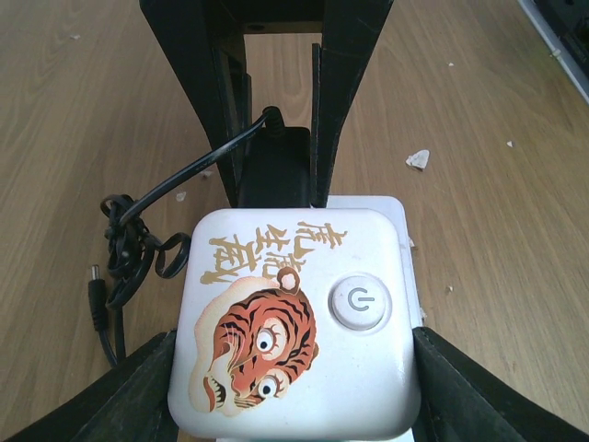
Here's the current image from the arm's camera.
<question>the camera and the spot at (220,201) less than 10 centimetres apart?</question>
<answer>nope</answer>
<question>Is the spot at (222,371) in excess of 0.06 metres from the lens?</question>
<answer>yep</answer>
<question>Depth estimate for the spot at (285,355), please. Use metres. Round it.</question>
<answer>It's about 0.08 metres away.</answer>
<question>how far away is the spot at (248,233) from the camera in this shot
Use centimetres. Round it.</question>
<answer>Somewhere near 9 centimetres.</answer>
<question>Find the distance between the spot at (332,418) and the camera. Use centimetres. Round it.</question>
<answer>Maybe 7 centimetres.</answer>
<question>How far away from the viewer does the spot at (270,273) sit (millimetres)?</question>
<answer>It's roughly 89 millimetres from the lens.</answer>
